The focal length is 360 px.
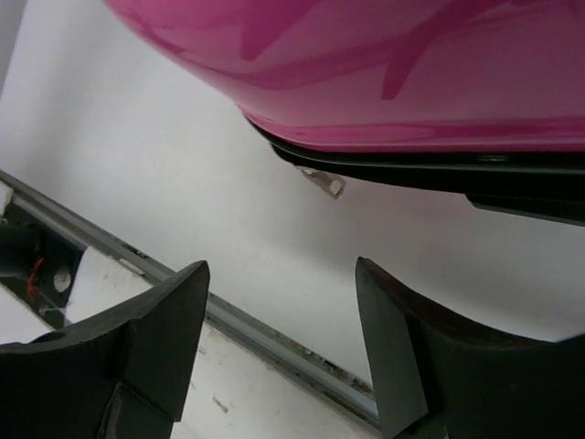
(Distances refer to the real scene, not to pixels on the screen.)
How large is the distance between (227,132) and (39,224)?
0.965 feet

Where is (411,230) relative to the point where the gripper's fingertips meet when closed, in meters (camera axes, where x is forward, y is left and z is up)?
(0.083, -0.081, 0.014)

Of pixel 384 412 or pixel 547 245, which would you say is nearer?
pixel 384 412

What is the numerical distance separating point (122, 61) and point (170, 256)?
242mm

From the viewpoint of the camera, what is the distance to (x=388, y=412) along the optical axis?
0.345 feet

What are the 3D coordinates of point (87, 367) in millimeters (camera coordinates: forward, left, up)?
(64, 37, -26)

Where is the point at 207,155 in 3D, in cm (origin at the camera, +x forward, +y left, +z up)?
(32.8, 7.9, 6.1)

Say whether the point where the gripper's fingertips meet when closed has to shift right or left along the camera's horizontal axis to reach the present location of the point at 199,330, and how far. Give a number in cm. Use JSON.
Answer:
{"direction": "left", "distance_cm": 3.1}

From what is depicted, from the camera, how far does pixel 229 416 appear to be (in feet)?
0.934

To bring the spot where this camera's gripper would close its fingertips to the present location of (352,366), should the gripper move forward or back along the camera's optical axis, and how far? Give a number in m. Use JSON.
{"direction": "forward", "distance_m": 0.093}

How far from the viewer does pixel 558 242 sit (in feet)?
0.636

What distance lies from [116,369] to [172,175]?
11.61 inches

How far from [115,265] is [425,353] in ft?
1.212

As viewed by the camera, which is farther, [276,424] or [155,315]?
[276,424]

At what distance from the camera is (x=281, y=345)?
27.0cm

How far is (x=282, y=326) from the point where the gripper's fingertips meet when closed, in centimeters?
13.5

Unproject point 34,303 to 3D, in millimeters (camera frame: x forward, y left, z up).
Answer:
(445, 324, -101)

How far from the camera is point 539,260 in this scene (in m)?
0.197

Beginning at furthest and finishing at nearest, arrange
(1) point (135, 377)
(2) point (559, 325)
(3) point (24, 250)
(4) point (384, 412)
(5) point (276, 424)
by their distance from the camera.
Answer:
(3) point (24, 250) > (5) point (276, 424) > (2) point (559, 325) > (4) point (384, 412) > (1) point (135, 377)

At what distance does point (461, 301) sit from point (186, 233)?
23.3 centimetres

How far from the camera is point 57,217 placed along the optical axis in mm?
435

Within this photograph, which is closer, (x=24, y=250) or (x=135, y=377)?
(x=135, y=377)

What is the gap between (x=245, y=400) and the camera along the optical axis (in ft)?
0.915

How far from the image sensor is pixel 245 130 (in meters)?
0.309

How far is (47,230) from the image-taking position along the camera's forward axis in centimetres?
43.3

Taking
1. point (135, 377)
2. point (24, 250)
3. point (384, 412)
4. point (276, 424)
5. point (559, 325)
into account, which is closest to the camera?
point (135, 377)

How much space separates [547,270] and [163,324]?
0.652 feet
